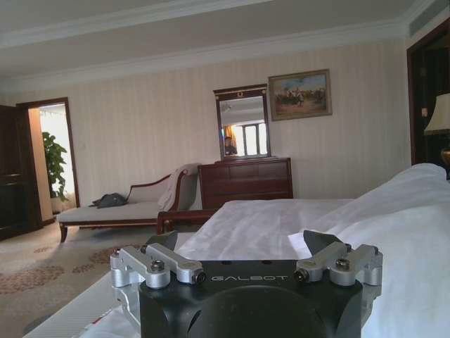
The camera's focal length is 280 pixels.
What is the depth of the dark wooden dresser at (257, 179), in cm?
347.6
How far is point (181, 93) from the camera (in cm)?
397.5
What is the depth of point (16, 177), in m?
4.30
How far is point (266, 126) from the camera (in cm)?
378.6
